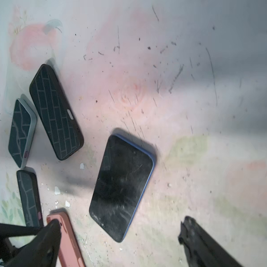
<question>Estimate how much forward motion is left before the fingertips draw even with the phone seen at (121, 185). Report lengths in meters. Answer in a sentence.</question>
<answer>Counting only the direction the gripper points, the phone seen at (121, 185) is ahead of the jaw tips by 0.098 m.</answer>
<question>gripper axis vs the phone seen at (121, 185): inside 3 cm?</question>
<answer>nope</answer>
